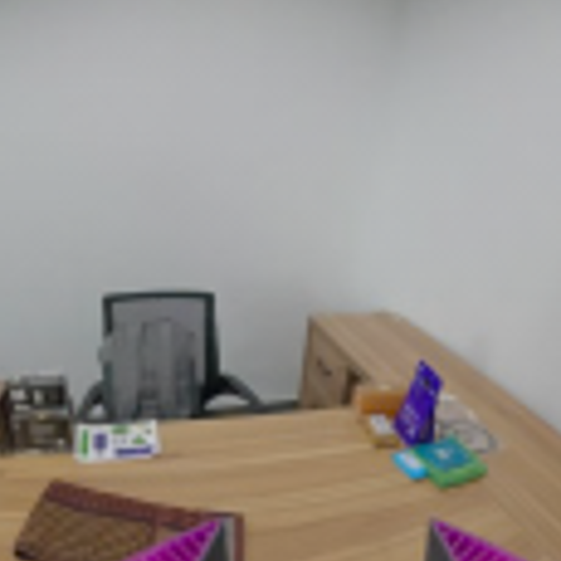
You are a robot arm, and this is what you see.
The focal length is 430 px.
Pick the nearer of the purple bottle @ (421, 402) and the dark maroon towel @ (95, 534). The dark maroon towel
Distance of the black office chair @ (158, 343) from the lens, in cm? ~133.2 cm
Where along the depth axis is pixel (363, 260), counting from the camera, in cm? ~227.3 cm
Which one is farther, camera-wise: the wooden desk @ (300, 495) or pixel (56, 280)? Pixel (56, 280)
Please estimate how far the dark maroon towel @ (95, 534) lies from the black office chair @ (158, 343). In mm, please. ~794 mm
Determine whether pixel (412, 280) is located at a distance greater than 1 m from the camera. Yes
